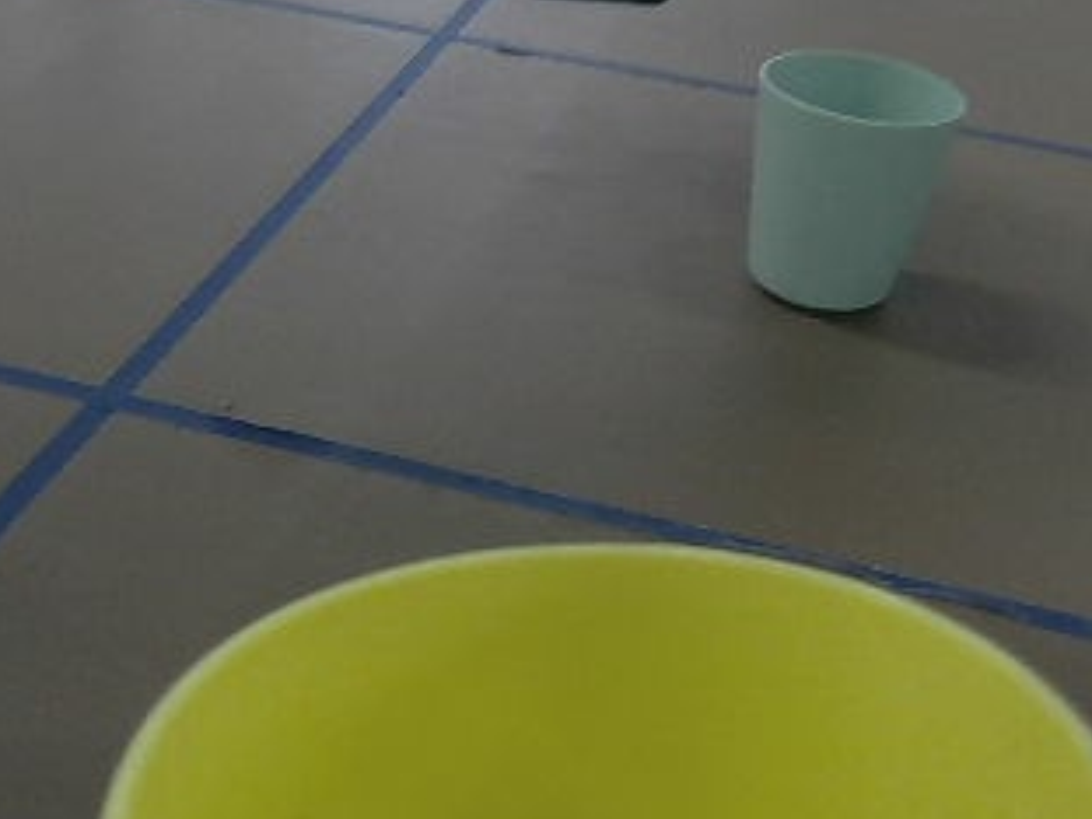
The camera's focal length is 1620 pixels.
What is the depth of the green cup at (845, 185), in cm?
65.3
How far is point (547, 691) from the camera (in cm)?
16.8
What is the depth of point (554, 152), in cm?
75.0
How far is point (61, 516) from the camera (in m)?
0.479
